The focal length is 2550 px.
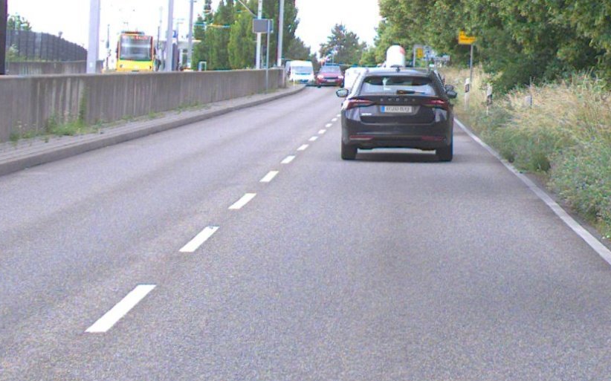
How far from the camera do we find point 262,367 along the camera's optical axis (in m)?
12.8

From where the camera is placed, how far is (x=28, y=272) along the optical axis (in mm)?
18223

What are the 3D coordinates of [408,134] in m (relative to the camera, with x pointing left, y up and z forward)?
(-1.56, 0.85, 38.58)

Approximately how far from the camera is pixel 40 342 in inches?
545

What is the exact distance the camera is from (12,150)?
35861 mm

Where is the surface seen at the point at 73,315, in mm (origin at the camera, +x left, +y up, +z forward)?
(1385, -742, 15354)

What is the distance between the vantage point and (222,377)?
40.6 feet

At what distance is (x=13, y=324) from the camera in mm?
14954

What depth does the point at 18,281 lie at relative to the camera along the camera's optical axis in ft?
58.1

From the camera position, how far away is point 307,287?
56.9 ft

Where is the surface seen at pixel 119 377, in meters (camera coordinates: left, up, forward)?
(0.89, -0.90, 12.35)

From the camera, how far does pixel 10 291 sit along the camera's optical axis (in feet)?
55.3
